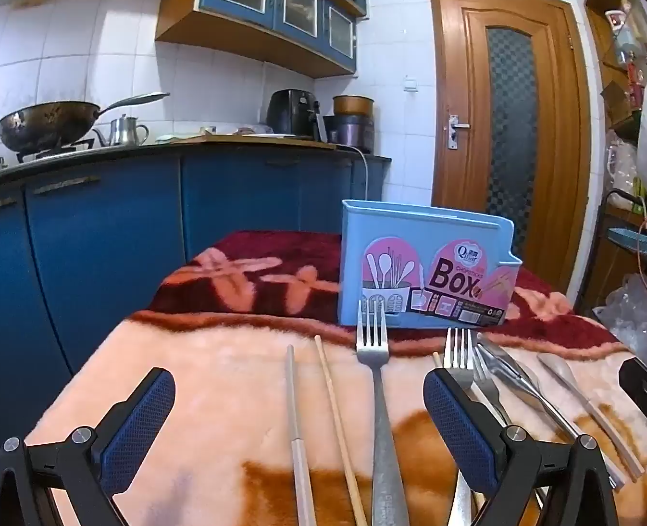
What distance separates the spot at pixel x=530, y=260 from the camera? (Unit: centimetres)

126.5 cm.

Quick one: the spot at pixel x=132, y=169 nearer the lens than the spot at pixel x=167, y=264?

Yes.

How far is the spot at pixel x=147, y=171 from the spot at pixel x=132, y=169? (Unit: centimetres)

3.8 cm.

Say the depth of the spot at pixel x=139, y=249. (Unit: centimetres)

58.5 cm.

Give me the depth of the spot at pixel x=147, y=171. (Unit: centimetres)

55.7 cm.

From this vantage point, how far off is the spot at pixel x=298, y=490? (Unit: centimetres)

11.0 cm.

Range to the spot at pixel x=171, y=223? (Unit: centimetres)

64.5 cm.

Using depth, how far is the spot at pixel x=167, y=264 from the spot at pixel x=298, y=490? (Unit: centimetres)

67.2 cm.

